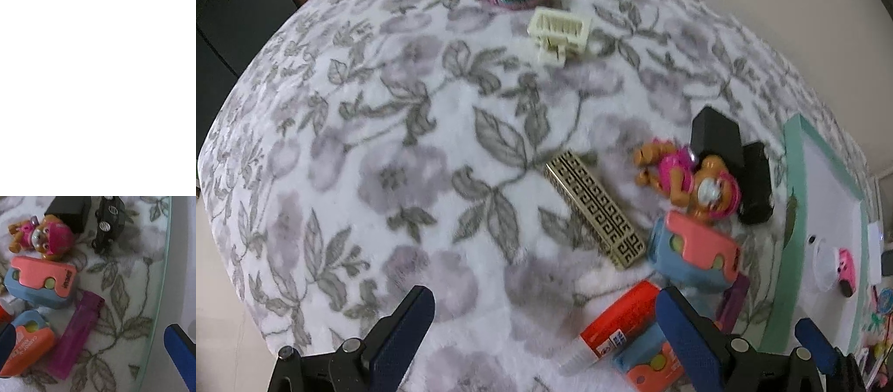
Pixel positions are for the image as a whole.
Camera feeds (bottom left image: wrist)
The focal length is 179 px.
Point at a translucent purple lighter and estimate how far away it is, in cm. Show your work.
Location: (77, 337)
Edge pixels: (65, 330), (86, 341)
Span in the image = √((86 - 65)² + (341 - 330)²) = 24 px
True span ≈ 1.9 cm
Distance = focal length · true span / span in the image = 179 · 1.9 / 24 = 14.2 cm
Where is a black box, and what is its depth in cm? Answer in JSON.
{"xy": [71, 209], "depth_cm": 17.5}
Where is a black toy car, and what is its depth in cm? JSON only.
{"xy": [108, 221], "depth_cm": 16.2}
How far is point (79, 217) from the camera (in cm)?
17.4
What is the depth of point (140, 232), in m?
0.187
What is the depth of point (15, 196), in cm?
24.5
